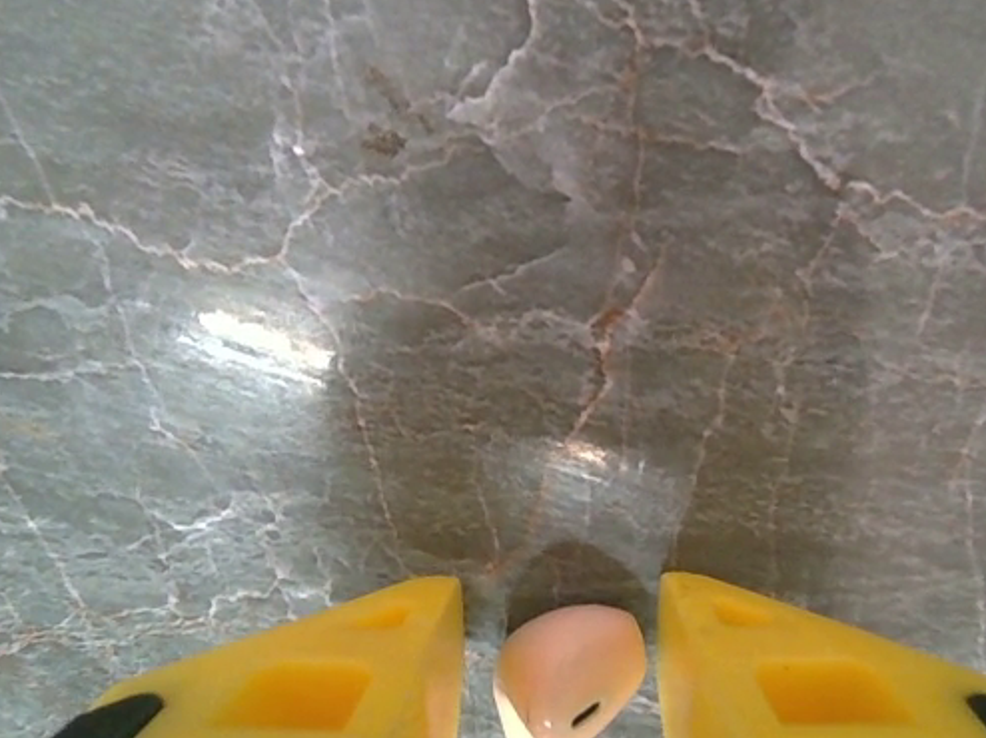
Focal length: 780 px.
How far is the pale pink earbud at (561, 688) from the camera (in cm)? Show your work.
Physical size ≈ 1.6 cm
Endpoints: (505, 640), (605, 725)
Size in the image = √((605 − 505)² + (725 − 640)²) = 131 px
Distance from the camera = focal length × physical size / size in the image = 780 × 1.6 / 131 = 9.5 cm
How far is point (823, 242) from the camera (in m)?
0.071
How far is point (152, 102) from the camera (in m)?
0.070
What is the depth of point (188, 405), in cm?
8.4
